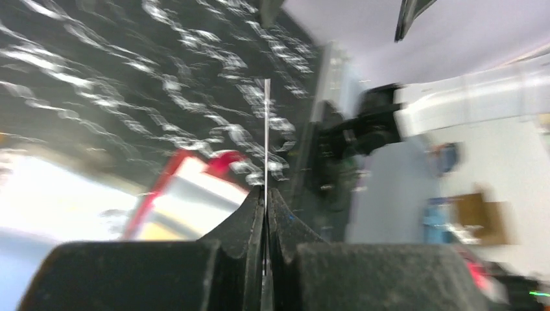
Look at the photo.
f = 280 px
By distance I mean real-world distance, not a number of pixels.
[request] Between the spot at pixel <408, 225> and the spot at pixel <408, 222>, what's the distance? Reply in plain English.
[reply] My estimate is 10 millimetres.
[request] Would you say the spot at pixel <408, 225> or the spot at pixel <272, 116> is farther from the camera? Reply in plain English.
[reply] The spot at pixel <408, 225> is further away.
[request] Let me check the distance from the spot at pixel <431, 238> to the spot at pixel <354, 105>. Reply in plain English.
[reply] It comes to 357 millimetres.
[request] distance camera the spot at pixel <427, 165>
Reply in plain English.
[reply] Maybe 790 millimetres.
[request] The spot at pixel <354, 105> is how far from the camera? Reply in plain English.
[reply] The camera is 619 millimetres from the spot at pixel <354, 105>.
[request] How far into the scene is the spot at pixel <59, 90>, counting from the camera? Reply in plain English.
[reply] Depth: 258 millimetres.
[request] Based on this photo, what's the distance between the spot at pixel <59, 90> and the spot at pixel <272, 116>? Reply in plain English.
[reply] My estimate is 268 millimetres.
[request] What's the depth to the spot at pixel <408, 222>? Reply in plain English.
[reply] It's about 616 millimetres away.
